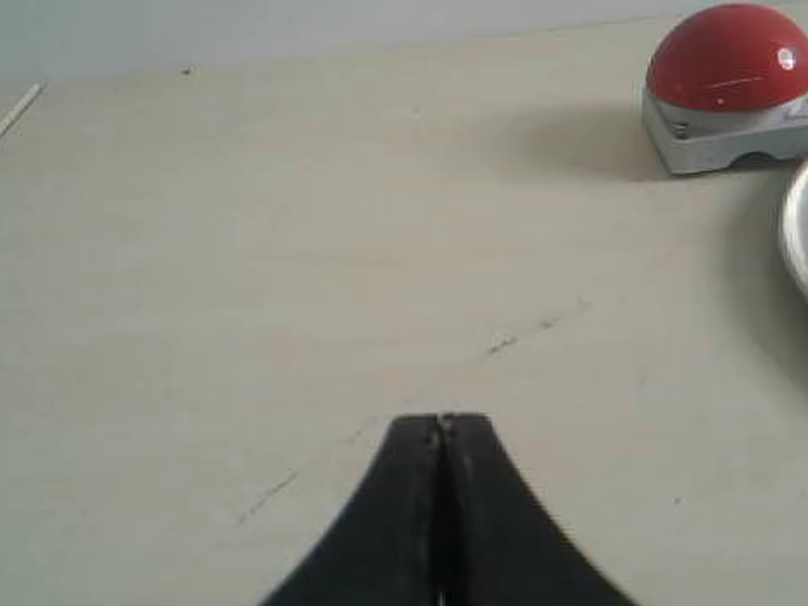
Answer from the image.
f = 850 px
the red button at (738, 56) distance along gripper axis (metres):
0.362
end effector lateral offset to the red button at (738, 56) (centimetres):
right by 16.1
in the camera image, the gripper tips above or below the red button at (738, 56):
below
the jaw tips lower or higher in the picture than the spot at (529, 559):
higher
